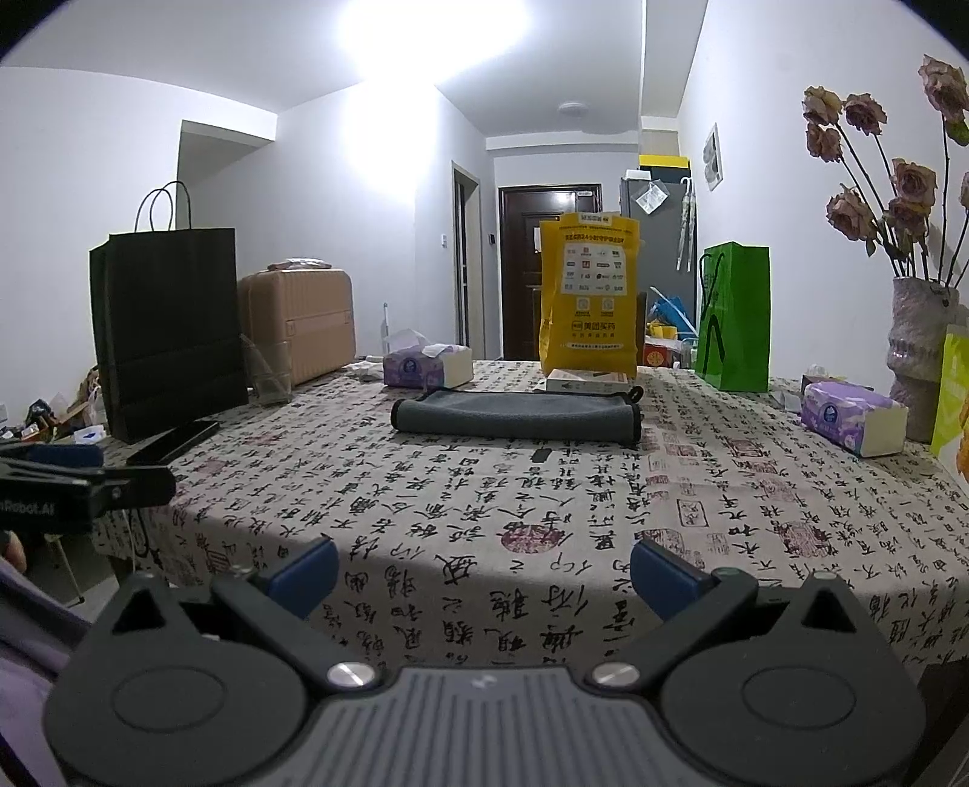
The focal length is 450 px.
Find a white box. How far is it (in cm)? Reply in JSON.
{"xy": [563, 381], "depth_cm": 70.2}
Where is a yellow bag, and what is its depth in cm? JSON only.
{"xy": [587, 332], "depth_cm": 77.7}
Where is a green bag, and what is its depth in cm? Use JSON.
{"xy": [734, 274], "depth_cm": 65.3}
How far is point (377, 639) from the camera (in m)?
0.302
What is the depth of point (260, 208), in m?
3.108
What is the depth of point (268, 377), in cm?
70.9
